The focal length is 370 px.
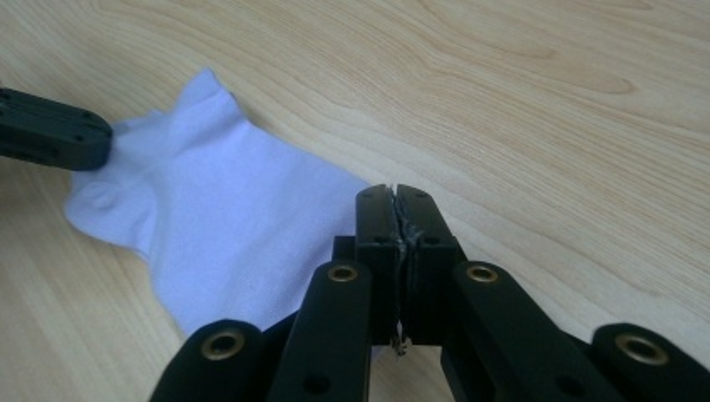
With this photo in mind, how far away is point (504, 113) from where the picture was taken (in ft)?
0.60

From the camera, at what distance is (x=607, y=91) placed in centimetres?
18.3

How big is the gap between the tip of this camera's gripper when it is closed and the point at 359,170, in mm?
70

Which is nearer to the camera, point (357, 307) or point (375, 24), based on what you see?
point (357, 307)

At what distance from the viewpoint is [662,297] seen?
0.14m

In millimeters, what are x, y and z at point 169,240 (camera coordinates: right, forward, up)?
(-83, 163, -18)

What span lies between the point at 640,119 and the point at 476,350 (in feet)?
0.57

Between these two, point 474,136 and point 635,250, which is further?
point 474,136

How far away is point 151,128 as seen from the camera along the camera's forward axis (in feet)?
0.61

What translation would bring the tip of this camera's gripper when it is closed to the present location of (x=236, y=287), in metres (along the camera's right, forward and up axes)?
(-0.057, 0.036, -0.029)

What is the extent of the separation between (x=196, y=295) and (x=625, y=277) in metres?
0.17

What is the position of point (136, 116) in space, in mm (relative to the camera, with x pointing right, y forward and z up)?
(-130, 215, 50)

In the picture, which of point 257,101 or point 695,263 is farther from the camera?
point 257,101

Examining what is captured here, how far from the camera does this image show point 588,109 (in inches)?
7.07

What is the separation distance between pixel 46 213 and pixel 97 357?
0.292ft

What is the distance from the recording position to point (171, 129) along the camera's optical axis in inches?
6.87

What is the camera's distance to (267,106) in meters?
0.21

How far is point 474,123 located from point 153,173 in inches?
6.37

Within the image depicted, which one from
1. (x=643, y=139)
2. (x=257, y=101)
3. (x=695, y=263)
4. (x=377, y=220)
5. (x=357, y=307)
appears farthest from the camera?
(x=257, y=101)

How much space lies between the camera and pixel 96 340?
0.15 m

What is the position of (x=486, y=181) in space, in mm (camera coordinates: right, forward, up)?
(61, 168, 9)

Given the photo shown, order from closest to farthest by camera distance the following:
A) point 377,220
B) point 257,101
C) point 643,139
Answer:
point 377,220
point 643,139
point 257,101

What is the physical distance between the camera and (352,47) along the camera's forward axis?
0.22 meters

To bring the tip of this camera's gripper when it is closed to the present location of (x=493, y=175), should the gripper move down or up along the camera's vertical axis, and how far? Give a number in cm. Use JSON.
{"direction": "up", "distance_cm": 1.8}

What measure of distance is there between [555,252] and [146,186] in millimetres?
188

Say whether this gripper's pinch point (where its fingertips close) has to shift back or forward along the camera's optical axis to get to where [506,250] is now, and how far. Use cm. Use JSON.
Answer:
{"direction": "forward", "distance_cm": 4.0}

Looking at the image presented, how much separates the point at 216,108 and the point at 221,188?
3.8cm
